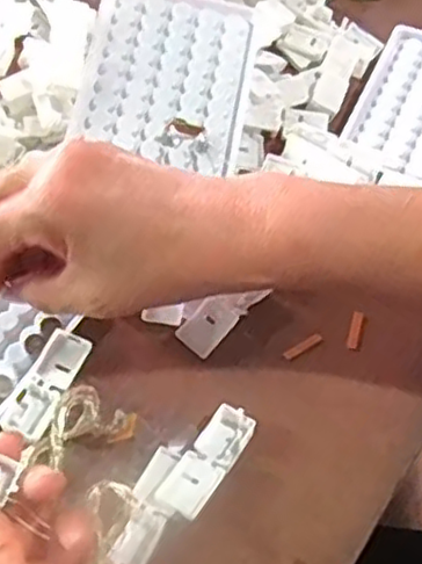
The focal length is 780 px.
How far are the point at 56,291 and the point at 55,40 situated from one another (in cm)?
19.1

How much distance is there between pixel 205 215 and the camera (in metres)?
0.303

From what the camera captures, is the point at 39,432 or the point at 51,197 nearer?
the point at 51,197

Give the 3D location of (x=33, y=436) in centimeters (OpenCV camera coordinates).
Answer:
(-8.1, 7.0, 34.8)

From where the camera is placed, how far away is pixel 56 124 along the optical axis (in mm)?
439

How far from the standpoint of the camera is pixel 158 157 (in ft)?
1.423

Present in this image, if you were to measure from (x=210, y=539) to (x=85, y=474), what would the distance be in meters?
0.062

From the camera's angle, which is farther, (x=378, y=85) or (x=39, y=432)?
(x=378, y=85)

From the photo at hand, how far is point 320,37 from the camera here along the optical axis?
0.517 metres

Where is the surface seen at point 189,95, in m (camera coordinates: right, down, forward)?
(-0.013, -0.107, 0.449)

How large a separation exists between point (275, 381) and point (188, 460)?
0.205ft

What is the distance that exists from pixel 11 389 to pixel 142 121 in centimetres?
17.2

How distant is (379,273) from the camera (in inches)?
12.43

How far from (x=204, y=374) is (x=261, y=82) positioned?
0.625ft

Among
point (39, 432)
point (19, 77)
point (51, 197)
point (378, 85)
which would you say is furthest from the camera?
point (378, 85)

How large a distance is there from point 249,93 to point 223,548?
260 millimetres

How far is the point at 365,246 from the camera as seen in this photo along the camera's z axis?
315 mm

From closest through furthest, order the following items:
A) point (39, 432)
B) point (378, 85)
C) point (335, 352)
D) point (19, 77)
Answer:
1. point (39, 432)
2. point (335, 352)
3. point (19, 77)
4. point (378, 85)

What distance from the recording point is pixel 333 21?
0.529 metres

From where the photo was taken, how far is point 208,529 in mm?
328

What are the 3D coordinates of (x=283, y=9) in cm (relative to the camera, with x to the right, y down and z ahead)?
(4.7, -18.0, 52.2)

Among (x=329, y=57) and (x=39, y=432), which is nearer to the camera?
(x=39, y=432)

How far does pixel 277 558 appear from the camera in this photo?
0.327 metres
